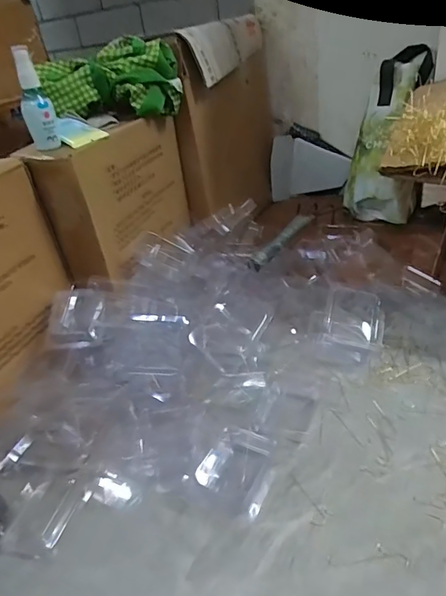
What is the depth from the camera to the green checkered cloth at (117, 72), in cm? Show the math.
Edge pixels: (38, 77), (177, 75)
Physical size across the view ≈ 21.6 cm
Size in pixels = sqrt((177 - 38)^2 + (77 - 75)^2) = 139 px
Focal length ≈ 450 px
Depth = focal length * physical size / size in pixels = 450 * 21.6 / 139 = 69.9 cm
